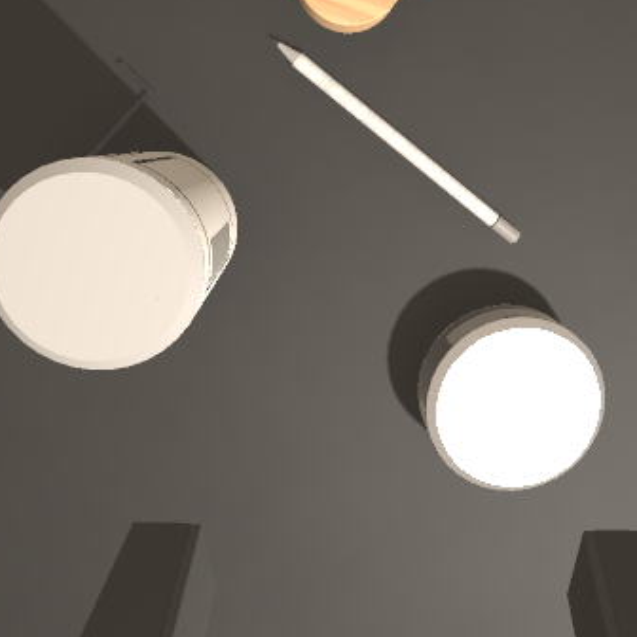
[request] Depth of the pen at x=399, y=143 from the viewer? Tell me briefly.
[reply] Estimated at 0.338 m.
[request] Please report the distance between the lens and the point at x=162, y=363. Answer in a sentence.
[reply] That's 0.368 m.
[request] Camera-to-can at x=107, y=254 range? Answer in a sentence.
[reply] The depth is 0.233 m.
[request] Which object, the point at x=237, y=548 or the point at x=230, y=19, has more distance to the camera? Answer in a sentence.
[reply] The point at x=237, y=548 sits farther back.
